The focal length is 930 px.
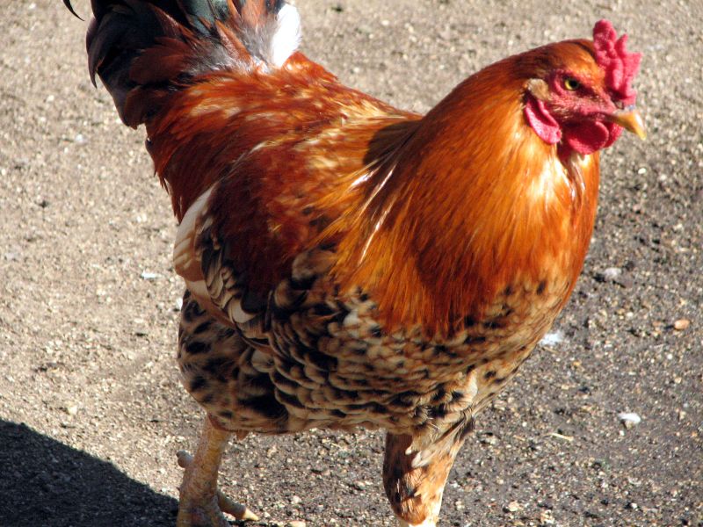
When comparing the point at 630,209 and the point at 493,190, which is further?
the point at 630,209

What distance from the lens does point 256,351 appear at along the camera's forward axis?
3.13 meters

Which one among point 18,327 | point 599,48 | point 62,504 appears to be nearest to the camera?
point 599,48

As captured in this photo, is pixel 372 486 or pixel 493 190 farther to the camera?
pixel 372 486

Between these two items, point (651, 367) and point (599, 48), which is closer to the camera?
point (599, 48)

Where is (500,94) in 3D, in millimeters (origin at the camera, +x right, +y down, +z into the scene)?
(409, -465, 2564)

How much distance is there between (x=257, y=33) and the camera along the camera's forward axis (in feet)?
12.4

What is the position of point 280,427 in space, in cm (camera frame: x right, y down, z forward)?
(-25, 58, 328)

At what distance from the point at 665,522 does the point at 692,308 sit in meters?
1.44

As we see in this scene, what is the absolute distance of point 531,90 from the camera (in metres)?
2.53

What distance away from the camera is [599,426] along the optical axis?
14.0 feet

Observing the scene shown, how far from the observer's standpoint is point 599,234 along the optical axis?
530 centimetres

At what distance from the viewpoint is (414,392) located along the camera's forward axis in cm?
290

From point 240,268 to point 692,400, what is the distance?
245cm

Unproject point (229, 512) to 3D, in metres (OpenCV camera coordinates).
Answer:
(-0.50, 1.02, 3.83)

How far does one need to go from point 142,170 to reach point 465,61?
241cm

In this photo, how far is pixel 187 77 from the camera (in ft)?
12.3

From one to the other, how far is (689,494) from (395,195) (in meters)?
2.10

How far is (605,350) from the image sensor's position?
4.67 m

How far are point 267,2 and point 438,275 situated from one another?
5.87 feet

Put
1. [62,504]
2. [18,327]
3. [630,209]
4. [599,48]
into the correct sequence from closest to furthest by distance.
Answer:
[599,48] → [62,504] → [18,327] → [630,209]

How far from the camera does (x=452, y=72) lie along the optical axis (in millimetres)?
6496

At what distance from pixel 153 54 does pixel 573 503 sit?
8.40 ft
